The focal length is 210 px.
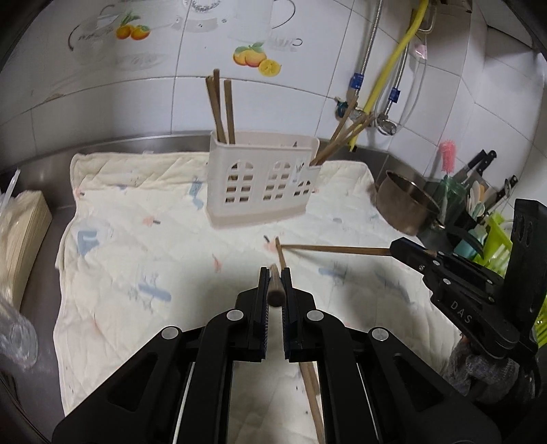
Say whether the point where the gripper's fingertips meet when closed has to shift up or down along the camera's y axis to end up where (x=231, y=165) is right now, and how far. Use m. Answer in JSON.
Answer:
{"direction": "up", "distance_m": 0.110}

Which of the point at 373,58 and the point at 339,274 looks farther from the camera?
the point at 373,58

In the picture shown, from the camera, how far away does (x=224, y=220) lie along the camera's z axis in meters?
0.334

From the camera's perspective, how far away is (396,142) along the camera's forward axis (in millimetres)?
595

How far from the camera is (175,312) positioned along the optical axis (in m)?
0.210

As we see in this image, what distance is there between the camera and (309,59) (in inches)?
13.56

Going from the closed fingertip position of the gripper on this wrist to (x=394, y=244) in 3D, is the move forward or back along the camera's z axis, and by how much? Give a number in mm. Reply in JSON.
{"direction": "forward", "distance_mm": 45}

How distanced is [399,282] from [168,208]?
1.419ft

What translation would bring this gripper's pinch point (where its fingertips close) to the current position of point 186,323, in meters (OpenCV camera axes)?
(-0.101, 0.082, 0.074)

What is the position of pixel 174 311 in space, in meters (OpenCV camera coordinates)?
(-0.118, 0.107, 0.210)

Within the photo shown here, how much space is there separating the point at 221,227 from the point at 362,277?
0.806ft

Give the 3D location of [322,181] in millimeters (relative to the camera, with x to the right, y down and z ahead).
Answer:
(120, -100, 523)

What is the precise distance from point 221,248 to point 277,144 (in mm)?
198

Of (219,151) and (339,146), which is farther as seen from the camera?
(339,146)

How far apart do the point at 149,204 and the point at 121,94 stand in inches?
8.45

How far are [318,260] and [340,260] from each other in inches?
1.61

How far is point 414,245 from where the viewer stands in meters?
0.168

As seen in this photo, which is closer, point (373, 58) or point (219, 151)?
point (219, 151)

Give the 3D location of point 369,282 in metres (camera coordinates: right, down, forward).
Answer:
(0.154, 0.102, 0.311)

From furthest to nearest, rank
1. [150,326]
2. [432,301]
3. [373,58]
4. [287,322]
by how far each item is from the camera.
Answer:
1. [373,58]
2. [150,326]
3. [432,301]
4. [287,322]

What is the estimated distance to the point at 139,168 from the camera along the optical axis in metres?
0.308

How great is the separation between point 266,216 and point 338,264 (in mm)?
148

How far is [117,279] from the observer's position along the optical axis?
21.2 cm

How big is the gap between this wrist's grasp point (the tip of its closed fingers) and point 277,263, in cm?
18.0

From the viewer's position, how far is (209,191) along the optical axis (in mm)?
324

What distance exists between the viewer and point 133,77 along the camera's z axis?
0.777 feet

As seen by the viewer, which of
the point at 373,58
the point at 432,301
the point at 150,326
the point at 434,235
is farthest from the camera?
the point at 434,235
